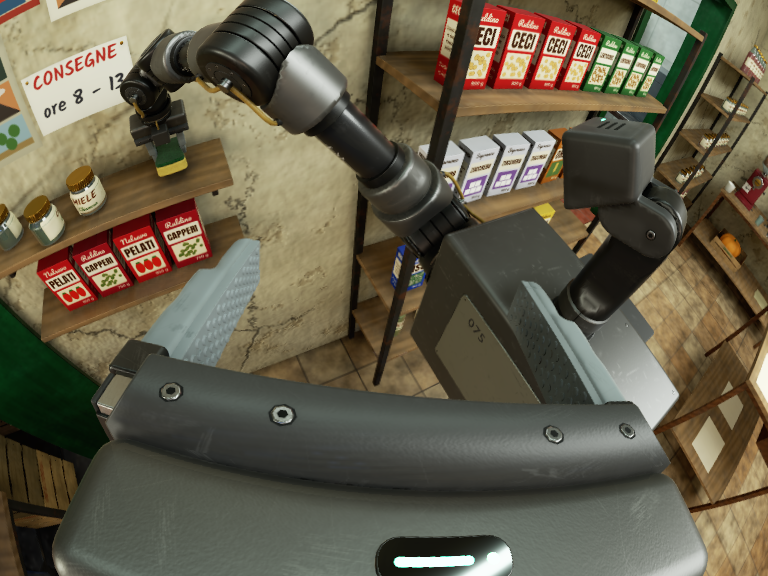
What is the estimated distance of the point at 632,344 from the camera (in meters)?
0.393

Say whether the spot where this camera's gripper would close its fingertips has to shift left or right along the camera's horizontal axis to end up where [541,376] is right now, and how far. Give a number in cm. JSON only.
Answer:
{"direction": "right", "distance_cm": 5.4}

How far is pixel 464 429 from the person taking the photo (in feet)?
0.200

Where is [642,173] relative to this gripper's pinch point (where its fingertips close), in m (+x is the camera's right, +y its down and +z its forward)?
(0.208, -0.090, 0.086)

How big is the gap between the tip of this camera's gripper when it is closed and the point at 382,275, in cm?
117.0

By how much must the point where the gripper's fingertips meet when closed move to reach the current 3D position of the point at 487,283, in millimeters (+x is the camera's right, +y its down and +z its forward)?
(119, -2, 268)

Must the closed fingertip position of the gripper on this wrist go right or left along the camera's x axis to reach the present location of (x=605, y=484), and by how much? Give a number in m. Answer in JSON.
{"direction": "right", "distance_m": 0.037}

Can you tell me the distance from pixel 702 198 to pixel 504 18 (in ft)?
13.141

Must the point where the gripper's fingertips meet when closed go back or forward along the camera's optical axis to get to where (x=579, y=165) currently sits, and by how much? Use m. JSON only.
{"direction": "forward", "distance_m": 0.110}

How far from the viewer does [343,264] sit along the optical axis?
56.10 inches

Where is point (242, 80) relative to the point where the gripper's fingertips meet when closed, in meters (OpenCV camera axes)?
(-0.140, -0.198, 0.146)

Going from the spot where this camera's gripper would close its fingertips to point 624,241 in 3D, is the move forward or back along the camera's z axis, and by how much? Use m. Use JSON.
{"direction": "forward", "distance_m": 0.119}

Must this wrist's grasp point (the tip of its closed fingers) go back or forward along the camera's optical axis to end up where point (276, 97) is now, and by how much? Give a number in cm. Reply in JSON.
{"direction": "forward", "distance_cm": 17.6}

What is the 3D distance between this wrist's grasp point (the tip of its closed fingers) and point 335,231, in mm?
1125

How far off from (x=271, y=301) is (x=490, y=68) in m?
1.107

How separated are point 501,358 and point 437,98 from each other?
50.1 cm

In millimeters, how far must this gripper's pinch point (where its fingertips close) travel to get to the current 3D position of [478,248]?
324

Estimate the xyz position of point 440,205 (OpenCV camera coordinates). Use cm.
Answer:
(7.9, -11.5, 50.0)

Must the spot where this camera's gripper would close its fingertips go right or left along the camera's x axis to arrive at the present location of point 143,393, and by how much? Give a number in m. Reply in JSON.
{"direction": "left", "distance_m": 0.045}

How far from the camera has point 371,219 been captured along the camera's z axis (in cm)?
129.1
